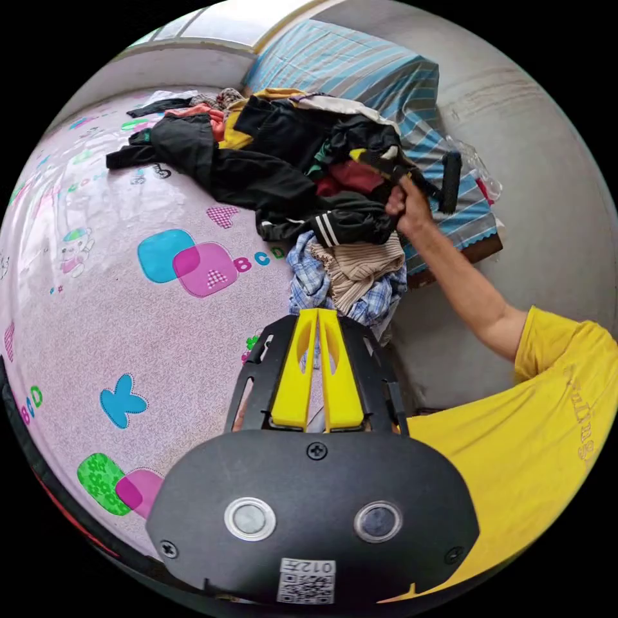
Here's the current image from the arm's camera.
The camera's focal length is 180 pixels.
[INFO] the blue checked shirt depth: 44.7 centimeters
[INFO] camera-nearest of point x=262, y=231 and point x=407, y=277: point x=262, y=231
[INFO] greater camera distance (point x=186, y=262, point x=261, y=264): point x=261, y=264
